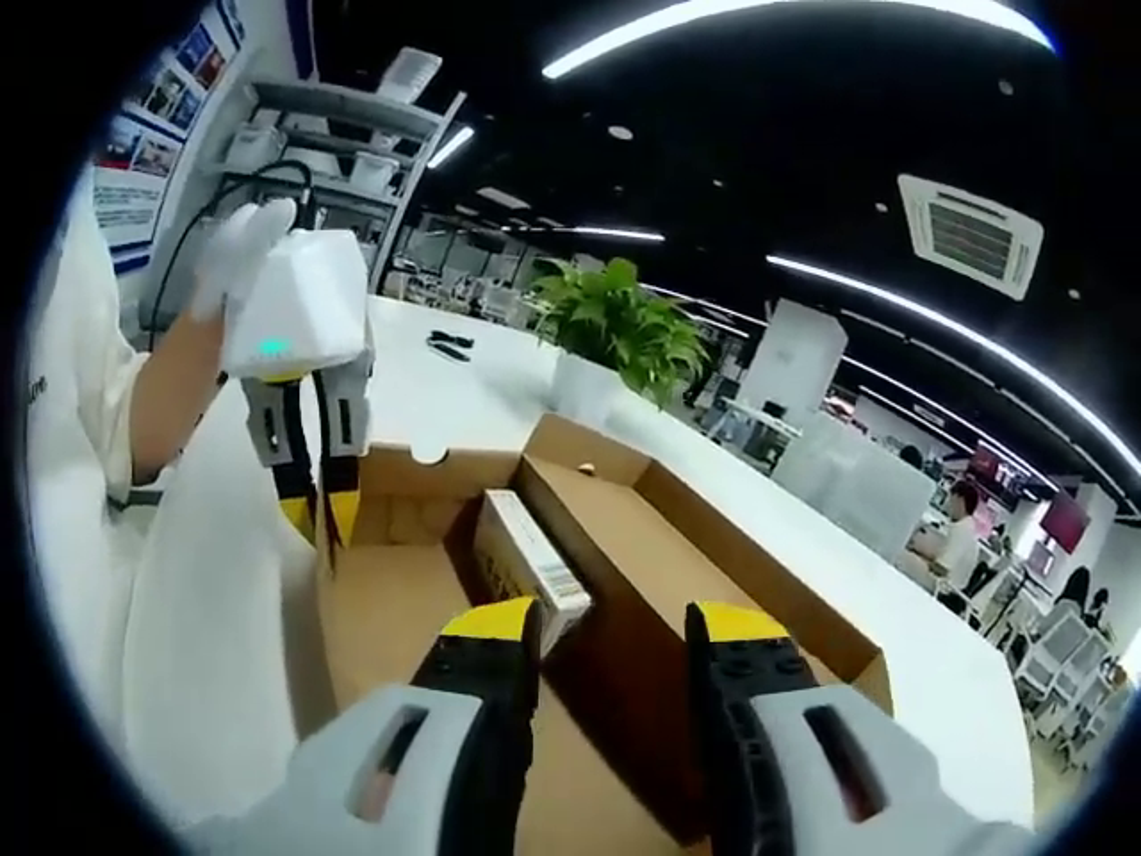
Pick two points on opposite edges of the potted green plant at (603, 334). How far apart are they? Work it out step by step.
True span ≈ 26.2 cm
Edge pixels: (557, 345), (687, 317)
Span in pixels = sqrt((687 - 557)^2 + (345 - 317)^2) = 133 px
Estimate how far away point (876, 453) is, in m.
0.850
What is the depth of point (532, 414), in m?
0.697
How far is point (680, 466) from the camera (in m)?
0.780
